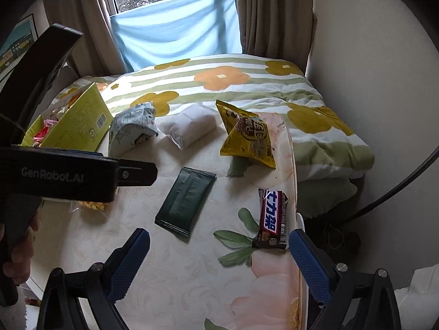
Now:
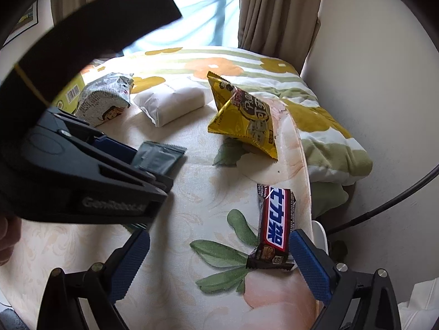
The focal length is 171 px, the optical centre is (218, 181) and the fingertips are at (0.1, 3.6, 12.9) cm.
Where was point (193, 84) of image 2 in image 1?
[205, 111]
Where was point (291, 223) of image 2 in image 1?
[282, 215]
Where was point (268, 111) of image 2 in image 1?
[266, 130]
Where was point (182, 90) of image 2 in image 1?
[197, 119]
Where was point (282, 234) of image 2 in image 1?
[275, 223]
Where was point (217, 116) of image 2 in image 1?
[226, 142]
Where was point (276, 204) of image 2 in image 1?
[271, 203]
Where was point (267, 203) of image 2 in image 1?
[264, 202]
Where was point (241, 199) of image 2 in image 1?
[247, 200]
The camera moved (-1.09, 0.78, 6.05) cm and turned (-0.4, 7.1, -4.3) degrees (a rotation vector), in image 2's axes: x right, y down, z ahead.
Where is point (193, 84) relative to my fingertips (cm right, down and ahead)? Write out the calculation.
Same point in image 1: (205, 111)
Lens distortion: too large to triangulate
Depth by eye ≈ 18.7 cm
Right of the camera ≈ -3.1 cm
Down from the camera ≈ -12.1 cm
From the fingertips = (right, down, depth) - fingertips = (-3.1, -12.1, 18.7) - (0.1, 3.6, 12.9) = (-3.2, -15.7, 5.8) cm
Between the fingers? no
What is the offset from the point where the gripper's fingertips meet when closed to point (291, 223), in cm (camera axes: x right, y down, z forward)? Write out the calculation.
Same point in image 1: (282, 215)
Lens distortion: small
Without the rotation = (282, 215) rotated by (0.4, -7.1, 4.3) degrees = (256, 216)
Parallax in x = 256 - 291 = -35 px
Pixels from centre = 256 - 218 = 38 px
Depth = (focal length × move right - pixels from centre × move ahead) / parallax = (171 × (-1.09) - 38 × 6.05) / (-35) = (-186.39 - 229.9) / (-35) = -416.29 / (-35) = 11.9 cm
Right of the camera ≈ 5.6 cm
Down from the camera ≈ 3.2 cm
From the fingertips = (right, down, depth) - fingertips = (5.6, 3.2, 11.9) - (0.1, 3.6, 12.9) = (5.5, -0.4, -1.0) cm
Between the fingers? no
